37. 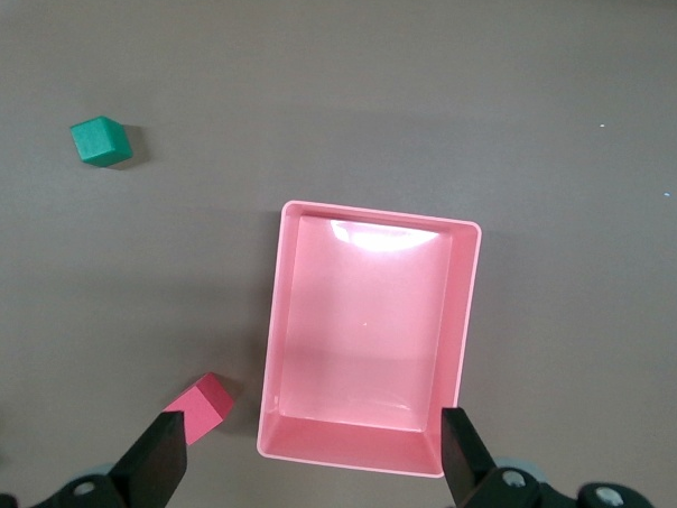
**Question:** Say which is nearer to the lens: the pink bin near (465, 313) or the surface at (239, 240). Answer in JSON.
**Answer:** {"estimate": "pink bin near (465, 313)"}

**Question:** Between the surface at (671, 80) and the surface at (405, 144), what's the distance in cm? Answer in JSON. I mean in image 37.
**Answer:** {"estimate_cm": 37.7}

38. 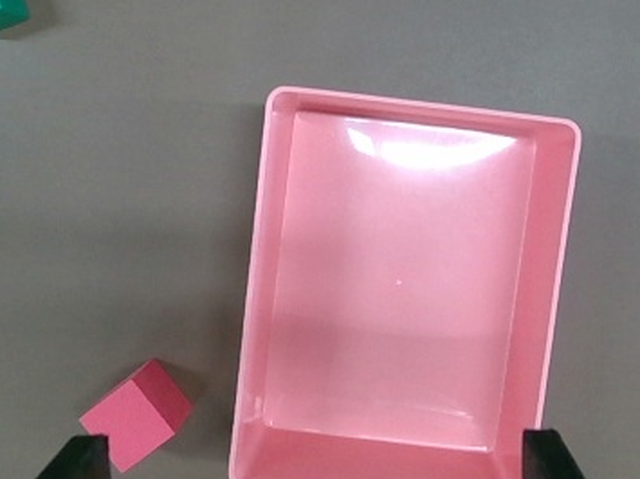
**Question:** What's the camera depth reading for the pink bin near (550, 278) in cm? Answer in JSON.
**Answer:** {"estimate_cm": 54.0}

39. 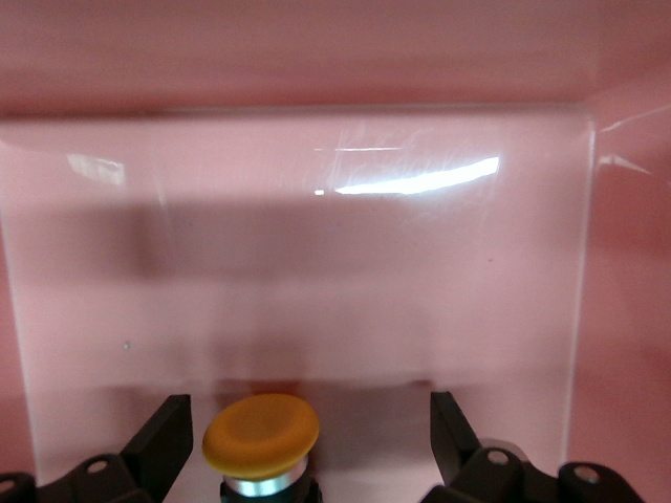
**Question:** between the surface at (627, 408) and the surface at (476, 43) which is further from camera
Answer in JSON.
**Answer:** {"estimate": "surface at (627, 408)"}

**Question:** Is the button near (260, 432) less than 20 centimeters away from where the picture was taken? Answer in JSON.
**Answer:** {"estimate": true}

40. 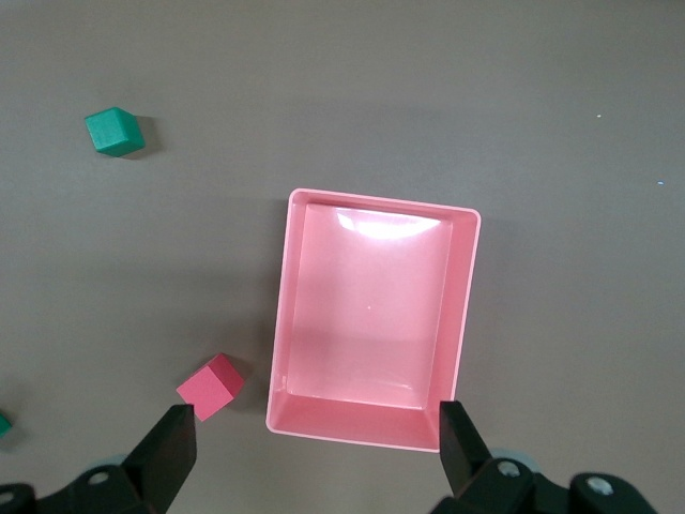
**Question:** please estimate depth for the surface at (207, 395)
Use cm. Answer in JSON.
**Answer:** {"estimate_cm": 57.9}

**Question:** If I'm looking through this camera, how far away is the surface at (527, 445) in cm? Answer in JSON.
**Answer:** {"estimate_cm": 64.0}

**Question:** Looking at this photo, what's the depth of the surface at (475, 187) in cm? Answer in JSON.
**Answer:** {"estimate_cm": 60.5}

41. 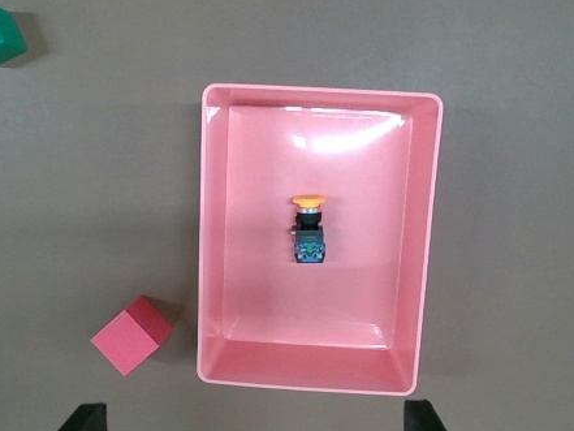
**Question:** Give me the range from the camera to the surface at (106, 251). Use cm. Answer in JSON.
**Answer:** {"estimate_cm": 64.3}

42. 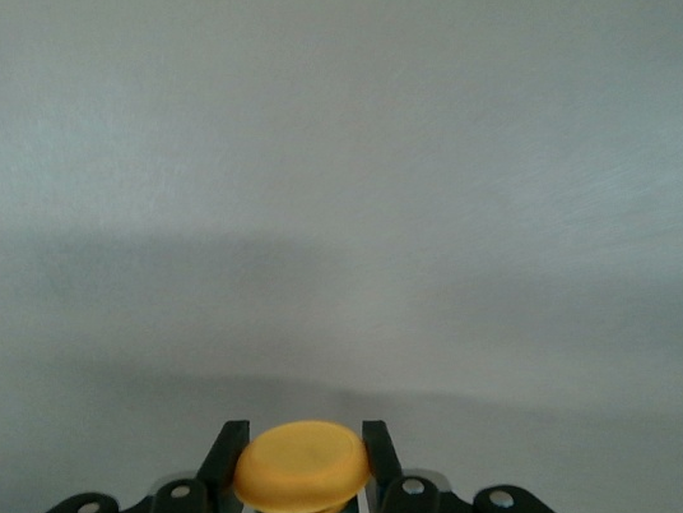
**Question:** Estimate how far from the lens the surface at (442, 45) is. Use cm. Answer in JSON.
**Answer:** {"estimate_cm": 20.8}

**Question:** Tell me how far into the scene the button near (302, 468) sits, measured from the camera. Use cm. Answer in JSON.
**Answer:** {"estimate_cm": 13.1}

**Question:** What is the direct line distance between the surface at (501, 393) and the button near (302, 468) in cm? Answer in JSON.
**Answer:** {"estimate_cm": 11.7}

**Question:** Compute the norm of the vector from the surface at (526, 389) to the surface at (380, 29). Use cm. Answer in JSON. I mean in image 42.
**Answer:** {"estimate_cm": 16.7}

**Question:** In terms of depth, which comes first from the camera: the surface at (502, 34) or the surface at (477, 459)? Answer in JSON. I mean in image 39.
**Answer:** {"estimate": "surface at (502, 34)"}

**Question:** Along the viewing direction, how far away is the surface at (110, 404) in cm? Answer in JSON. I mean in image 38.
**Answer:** {"estimate_cm": 61.0}

